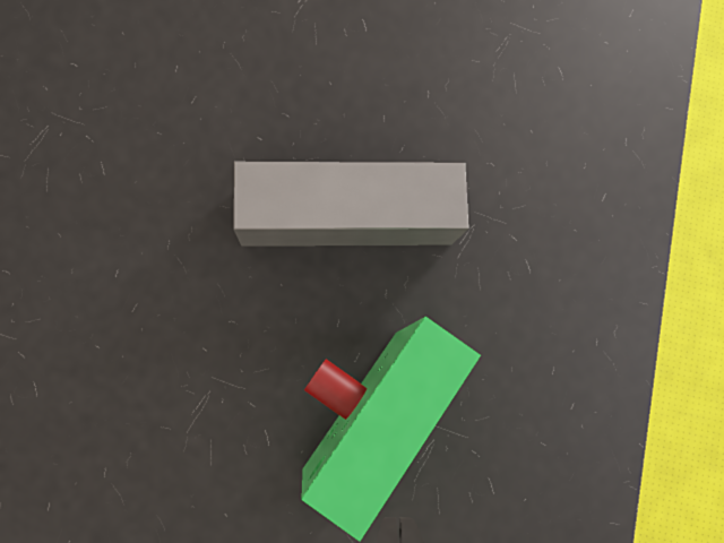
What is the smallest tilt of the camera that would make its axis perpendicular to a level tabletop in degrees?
11
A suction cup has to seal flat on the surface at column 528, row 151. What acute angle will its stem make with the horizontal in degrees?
90
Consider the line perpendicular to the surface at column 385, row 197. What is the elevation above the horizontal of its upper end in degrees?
90
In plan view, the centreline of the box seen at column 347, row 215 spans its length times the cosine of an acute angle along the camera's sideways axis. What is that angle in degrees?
1
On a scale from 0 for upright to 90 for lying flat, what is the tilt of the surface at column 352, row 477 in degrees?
90
